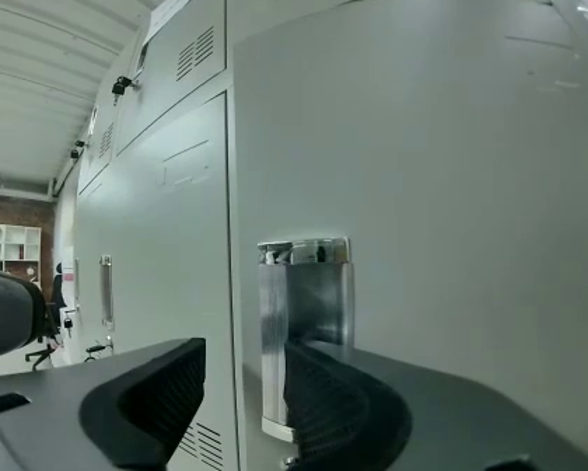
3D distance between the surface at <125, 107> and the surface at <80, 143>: 26.5 centimeters
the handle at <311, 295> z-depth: 11.5 centimeters
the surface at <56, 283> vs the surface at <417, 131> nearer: the surface at <417, 131>
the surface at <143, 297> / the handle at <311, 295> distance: 19.0 centimeters
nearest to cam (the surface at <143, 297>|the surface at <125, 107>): the surface at <143, 297>
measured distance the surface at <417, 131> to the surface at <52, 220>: 514.6 centimeters
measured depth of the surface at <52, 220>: 239.3 centimeters
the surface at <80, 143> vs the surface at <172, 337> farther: the surface at <80, 143>
